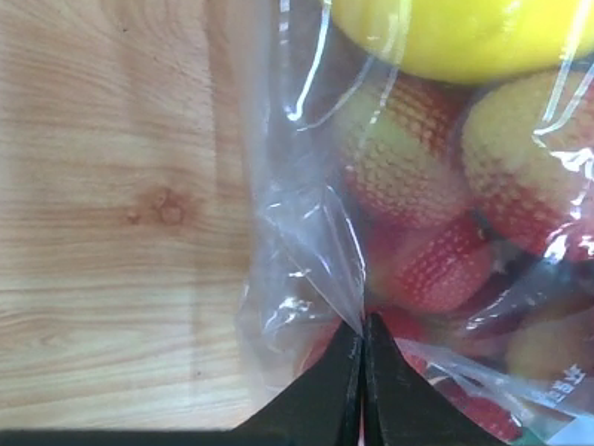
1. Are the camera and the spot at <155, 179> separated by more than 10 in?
No.
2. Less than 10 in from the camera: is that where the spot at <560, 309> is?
Yes.
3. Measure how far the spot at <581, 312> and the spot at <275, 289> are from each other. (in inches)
Around 3.2 in, point to point.
